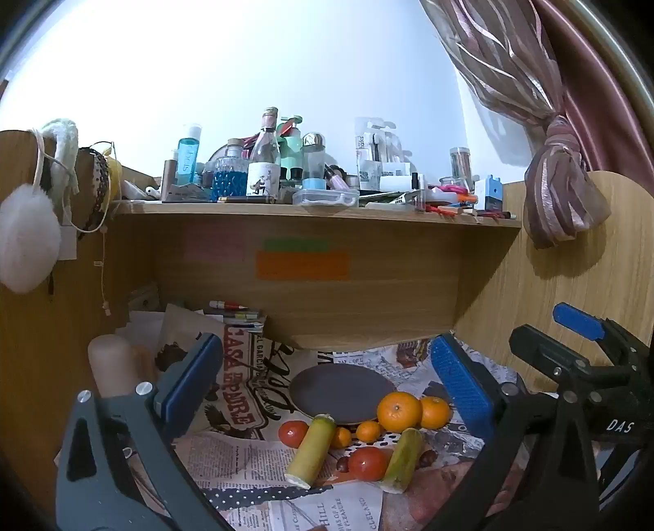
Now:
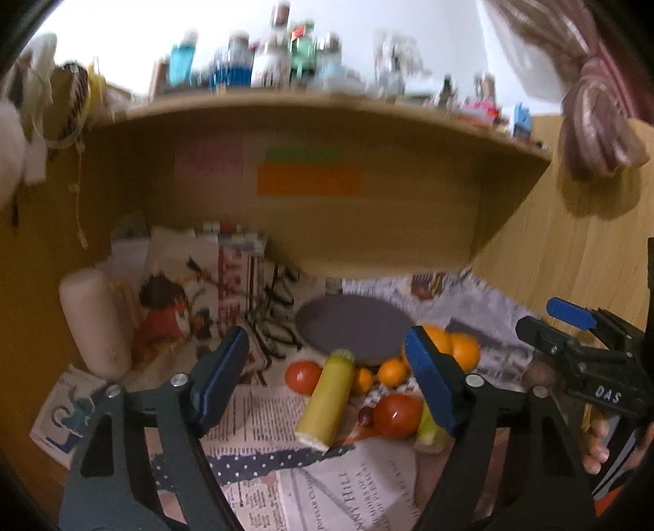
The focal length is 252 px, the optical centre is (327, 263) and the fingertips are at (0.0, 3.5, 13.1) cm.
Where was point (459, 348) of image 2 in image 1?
[429, 410]
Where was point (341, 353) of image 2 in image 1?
[324, 414]
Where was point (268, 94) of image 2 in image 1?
[261, 204]
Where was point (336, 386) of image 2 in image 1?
[319, 439]
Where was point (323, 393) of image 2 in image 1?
[308, 444]
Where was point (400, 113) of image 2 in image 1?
[372, 215]
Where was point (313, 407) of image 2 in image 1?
[299, 454]
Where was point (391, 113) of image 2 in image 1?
[365, 216]
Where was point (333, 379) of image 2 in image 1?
[317, 432]
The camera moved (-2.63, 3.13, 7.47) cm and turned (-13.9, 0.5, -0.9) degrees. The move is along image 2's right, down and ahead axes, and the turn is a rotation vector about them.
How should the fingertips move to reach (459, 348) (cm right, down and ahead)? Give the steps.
Same point in image 1: (429, 410)
Lens distortion: large, but it has little effect on this depth
Without the rotation = (429, 410) rotated by (13.9, -0.5, 0.9) degrees = (415, 338)
Parallax in x = 415 − 459 = -44 px
Pixels from centre = 415 − 327 = 88 px
Depth = (focal length × move right − pixels from centre × move ahead) ÷ parallax = (252 × (-2.63) − 88 × 7.47) ÷ (-44) = (-662.76 − 657.36) ÷ (-44) = -1320.12 ÷ (-44) = 30.0 cm
Right of the camera ≈ 18.4 cm
Down from the camera ≈ 11.8 cm
Offset = (right, down, depth) − fingertips = (18.4, 11.8, 30.0) − (0.0, 3.5, 13.1) = (18.4, 8.3, 16.9) cm
Between the fingers? no
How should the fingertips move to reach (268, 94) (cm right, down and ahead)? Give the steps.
Same point in image 1: (261, 204)
Lens distortion: too large to triangulate
Depth by eye ≈ 22.3 cm
Right of the camera ≈ -6.3 cm
Down from the camera ≈ -18.3 cm
Offset = (right, down, depth) − fingertips = (-6.3, -18.3, 22.3) − (0.0, 3.5, 13.1) = (-6.3, -21.8, 9.2) cm
Between the fingers? no
